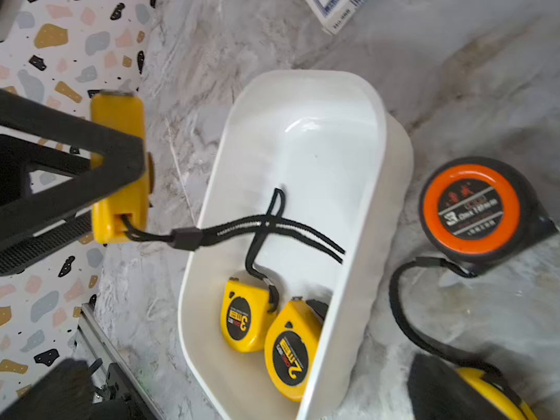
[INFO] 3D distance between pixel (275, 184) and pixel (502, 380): 220 mm
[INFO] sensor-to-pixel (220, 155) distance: 312 mm
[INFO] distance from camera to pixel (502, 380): 197 mm
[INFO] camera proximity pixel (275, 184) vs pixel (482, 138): pixel (482, 138)
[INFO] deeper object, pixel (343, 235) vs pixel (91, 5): pixel (91, 5)
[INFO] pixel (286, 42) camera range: 366 mm
